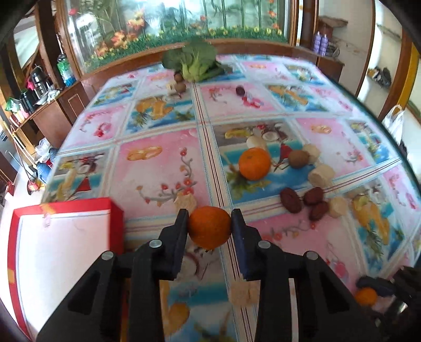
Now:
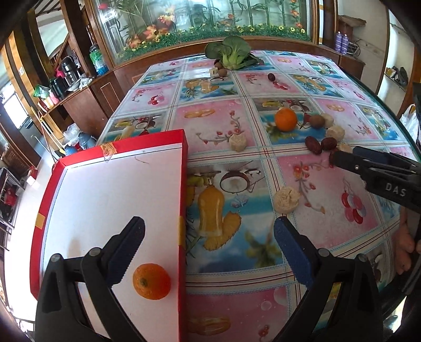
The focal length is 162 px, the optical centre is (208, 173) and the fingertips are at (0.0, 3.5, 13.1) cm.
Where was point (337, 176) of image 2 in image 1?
[319, 240]
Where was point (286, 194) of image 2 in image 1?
[245, 291]
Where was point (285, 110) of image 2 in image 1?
[254, 151]
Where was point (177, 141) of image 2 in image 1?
[106, 209]
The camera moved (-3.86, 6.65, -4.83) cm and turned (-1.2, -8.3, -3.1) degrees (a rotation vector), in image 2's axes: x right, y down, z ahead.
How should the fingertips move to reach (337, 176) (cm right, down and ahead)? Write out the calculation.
Match in image 1: (319, 240)
Lens distortion: too large to triangulate
Depth by eye ≈ 15.5 cm
Right of the camera ≈ 16.0 cm
Down from the camera ≈ 0.4 cm
From the fingertips = (right, down, depth) − fingertips = (16.0, 0.4, 15.5) − (0.0, 3.5, 13.1) = (16.0, -3.1, 2.4) cm
Between the fingers? no
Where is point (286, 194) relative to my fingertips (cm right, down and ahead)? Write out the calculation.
Match in image 1: (245, 291)
Lens distortion: too large to triangulate
Depth by eye ≈ 14.1 cm
Right of the camera ≈ 7.4 cm
Down from the camera ≈ 2.0 cm
From the fingertips = (right, down, depth) − fingertips = (7.4, 2.0, 14.1) − (0.0, 3.5, 13.1) = (7.4, -1.5, 1.0) cm
Between the fingers? no
